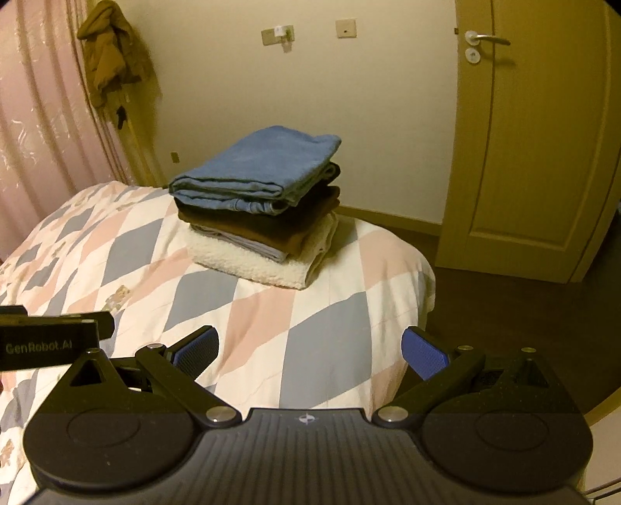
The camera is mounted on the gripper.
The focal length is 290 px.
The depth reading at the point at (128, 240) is 61.4 cm.
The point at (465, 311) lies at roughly 106.8 cm from the camera.
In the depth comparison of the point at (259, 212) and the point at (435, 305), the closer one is the point at (259, 212).
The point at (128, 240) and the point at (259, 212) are 41.9 cm apart.
